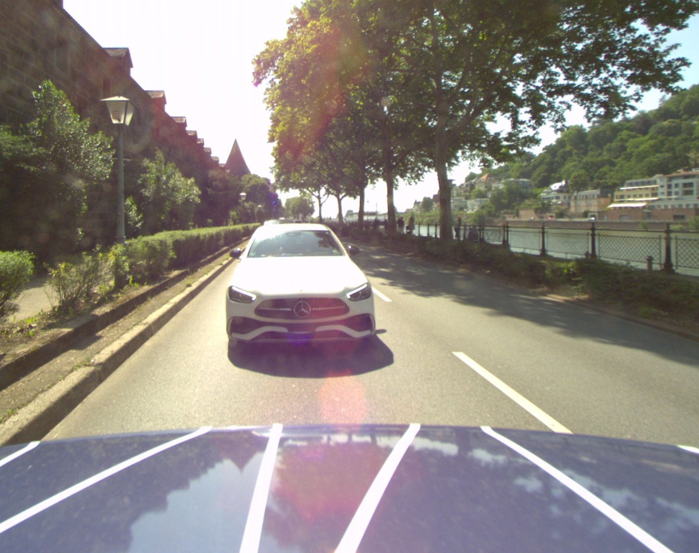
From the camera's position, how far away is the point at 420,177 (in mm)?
46868

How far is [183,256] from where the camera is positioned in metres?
9.68

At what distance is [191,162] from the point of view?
34.5 m

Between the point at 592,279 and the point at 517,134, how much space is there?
21.2 meters

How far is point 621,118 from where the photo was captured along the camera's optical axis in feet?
62.8

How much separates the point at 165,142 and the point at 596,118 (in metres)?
24.5

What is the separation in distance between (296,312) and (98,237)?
15641mm

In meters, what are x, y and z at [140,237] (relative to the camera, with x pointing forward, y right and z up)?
(16.51, -9.25, 1.66)

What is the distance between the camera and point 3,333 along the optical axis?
3.20 meters

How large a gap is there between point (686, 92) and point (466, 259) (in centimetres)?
1105

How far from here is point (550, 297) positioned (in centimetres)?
958

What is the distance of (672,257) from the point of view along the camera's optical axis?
40.0 feet

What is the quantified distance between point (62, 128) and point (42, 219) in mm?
2750

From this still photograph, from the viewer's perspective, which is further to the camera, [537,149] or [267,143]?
[267,143]

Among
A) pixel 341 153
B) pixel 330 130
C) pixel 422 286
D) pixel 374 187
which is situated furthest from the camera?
pixel 374 187

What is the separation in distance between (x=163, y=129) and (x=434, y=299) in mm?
23784

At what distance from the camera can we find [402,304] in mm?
8281

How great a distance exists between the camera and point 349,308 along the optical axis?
490cm

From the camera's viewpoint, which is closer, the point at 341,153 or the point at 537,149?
the point at 537,149

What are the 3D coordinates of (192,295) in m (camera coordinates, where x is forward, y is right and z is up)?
(7.88, -3.21, -0.40)

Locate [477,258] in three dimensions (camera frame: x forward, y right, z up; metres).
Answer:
(13.11, 3.70, 0.61)

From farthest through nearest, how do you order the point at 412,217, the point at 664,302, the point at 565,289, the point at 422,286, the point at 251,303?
the point at 412,217, the point at 422,286, the point at 565,289, the point at 664,302, the point at 251,303

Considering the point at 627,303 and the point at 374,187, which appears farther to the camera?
the point at 374,187
